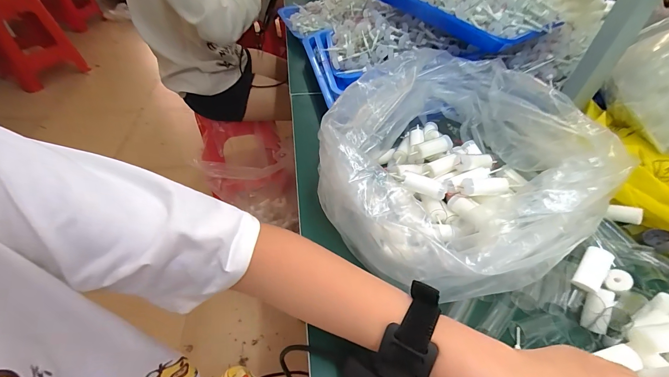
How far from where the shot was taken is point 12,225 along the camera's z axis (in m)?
0.186

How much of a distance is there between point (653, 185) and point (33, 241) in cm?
58.9

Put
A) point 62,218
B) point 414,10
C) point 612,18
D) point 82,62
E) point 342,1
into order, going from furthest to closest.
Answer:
point 82,62, point 342,1, point 414,10, point 612,18, point 62,218

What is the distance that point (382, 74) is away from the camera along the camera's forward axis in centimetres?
40.0

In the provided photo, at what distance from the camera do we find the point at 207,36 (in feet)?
2.554

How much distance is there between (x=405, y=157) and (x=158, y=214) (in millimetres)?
301

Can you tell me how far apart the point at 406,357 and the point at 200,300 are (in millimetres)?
195

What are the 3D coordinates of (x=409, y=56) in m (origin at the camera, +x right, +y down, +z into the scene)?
(0.100, -0.177, 0.414)

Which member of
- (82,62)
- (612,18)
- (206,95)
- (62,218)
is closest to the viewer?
(62,218)

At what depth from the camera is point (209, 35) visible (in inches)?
30.38

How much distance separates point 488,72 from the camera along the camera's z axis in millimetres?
441

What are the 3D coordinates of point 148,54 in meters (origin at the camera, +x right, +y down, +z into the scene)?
(-1.393, -0.998, 2.317)

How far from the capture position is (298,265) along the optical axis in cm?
26.6

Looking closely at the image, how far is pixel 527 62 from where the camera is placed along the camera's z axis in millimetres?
578

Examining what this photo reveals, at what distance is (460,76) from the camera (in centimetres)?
44.9

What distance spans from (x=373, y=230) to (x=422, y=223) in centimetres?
6.3

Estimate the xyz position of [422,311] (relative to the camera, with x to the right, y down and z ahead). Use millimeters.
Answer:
(63, 87, 220)

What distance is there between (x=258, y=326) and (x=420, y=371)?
954 mm

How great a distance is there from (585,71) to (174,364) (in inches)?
25.92

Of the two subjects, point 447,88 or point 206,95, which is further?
point 206,95

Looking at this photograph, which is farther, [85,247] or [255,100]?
[255,100]

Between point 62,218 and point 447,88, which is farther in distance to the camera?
point 447,88

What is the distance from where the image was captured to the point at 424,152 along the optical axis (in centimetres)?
38.9
